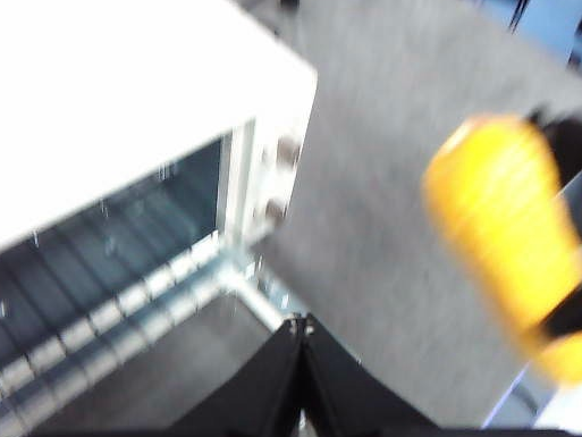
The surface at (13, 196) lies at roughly 29 centimetres from the camera.
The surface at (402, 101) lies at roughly 72 centimetres from the camera.
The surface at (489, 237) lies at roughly 17 centimetres from the camera.
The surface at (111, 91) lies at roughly 36 centimetres from the camera.
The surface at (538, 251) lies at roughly 17 centimetres from the camera.
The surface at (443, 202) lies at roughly 18 centimetres from the camera.
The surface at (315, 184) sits 61 centimetres from the camera.
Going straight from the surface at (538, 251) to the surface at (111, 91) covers 30 centimetres.
